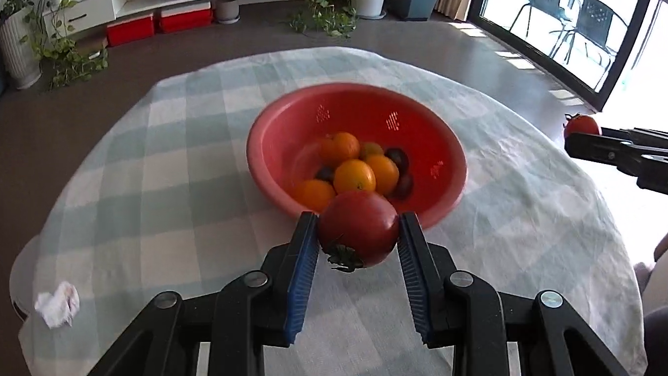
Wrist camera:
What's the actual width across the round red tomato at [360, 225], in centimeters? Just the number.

3.1

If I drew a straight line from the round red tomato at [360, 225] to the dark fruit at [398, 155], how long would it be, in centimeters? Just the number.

21.3

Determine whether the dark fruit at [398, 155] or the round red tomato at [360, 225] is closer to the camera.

round red tomato

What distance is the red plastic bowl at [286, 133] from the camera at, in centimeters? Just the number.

30.0

